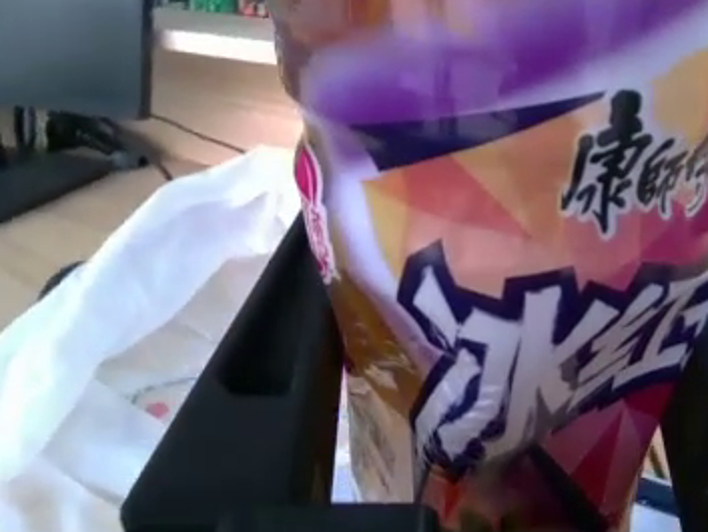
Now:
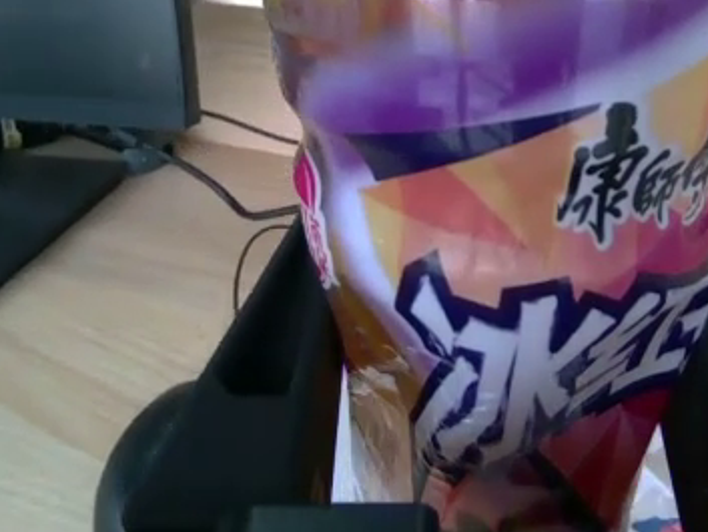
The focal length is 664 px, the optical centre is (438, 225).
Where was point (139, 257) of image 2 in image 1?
[103, 210]
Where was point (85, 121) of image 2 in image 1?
[77, 110]
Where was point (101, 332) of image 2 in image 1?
[63, 241]
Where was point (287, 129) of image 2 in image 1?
[227, 147]
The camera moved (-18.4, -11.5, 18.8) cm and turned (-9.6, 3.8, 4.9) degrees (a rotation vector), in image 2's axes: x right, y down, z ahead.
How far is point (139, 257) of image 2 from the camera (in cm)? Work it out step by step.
Match in image 1: (103, 210)
Lens distortion: small
With the camera's turn undone = (103, 210) rotated by (9.6, -3.8, -4.9) degrees = (35, 127)
Parallax in y = 127 - 257 = -130 px
Pixels from centre = 127 - 225 = -98 px
Depth = (focal length * move down - pixels from centre * move ahead) / parallax = (664 * (-11.5) - (-98) * 18.8) / (-130) = (-7636 - (-1842.4)) / (-130) = -5793.6 / (-130) = 44.6 cm
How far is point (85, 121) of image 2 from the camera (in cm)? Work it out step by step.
Match in image 1: (77, 110)
Lens distortion: small
With the camera's turn undone = (77, 110) rotated by (9.6, -3.8, -4.9) degrees = (-13, 20)
Parallax in y = 20 - 121 = -101 px
Pixels from centre = 20 - 225 = -205 px
Depth = (focal length * move down - pixels from centre * move ahead) / parallax = (664 * (-11.5) - (-205) * 18.8) / (-101) = (-7636 - (-3854)) / (-101) = -3782 / (-101) = 37.4 cm
